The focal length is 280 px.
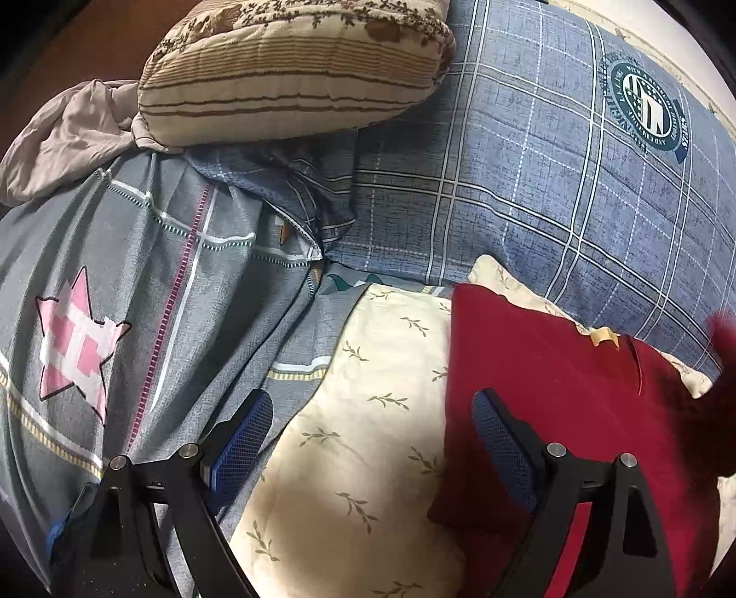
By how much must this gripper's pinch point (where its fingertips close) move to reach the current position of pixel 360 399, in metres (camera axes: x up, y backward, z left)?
(-0.025, -0.061, 0.007)

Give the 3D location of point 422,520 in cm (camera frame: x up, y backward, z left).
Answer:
(-11.2, -12.2, -2.8)

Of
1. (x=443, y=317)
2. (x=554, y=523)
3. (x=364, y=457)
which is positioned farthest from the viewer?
(x=443, y=317)

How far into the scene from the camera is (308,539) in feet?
0.373

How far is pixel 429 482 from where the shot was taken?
13.8 cm

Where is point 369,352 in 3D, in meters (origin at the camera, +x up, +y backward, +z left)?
(-0.031, -0.228, 0.001)

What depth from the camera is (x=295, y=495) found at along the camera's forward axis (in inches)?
5.29

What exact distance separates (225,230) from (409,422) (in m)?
0.233

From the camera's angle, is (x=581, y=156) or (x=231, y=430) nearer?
(x=231, y=430)

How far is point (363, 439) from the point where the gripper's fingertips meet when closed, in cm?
5.4

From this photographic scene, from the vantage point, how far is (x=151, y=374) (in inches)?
6.53

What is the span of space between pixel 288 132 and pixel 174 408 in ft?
0.821

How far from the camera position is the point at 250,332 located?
0.227 meters

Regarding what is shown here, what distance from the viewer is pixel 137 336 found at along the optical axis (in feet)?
0.522

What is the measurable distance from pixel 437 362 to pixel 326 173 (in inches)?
9.30

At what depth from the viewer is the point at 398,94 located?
159 millimetres

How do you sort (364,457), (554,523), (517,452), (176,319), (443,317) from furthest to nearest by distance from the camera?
(443,317) > (176,319) > (364,457) > (517,452) > (554,523)

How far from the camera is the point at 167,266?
19.3 cm

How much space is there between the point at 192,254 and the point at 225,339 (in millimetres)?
85

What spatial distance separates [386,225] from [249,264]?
0.538ft

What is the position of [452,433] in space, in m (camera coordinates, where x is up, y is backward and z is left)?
(-0.070, -0.151, -0.048)

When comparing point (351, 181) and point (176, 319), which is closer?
point (176, 319)

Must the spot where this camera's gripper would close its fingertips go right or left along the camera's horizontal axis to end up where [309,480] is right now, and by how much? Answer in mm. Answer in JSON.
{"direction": "left", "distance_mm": 35}

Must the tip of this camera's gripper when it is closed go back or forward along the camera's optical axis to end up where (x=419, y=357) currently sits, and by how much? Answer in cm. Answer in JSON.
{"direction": "forward", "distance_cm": 9.0}

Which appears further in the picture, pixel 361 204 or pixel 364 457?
pixel 361 204

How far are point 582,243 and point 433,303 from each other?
0.619 ft

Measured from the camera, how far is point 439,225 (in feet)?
0.972
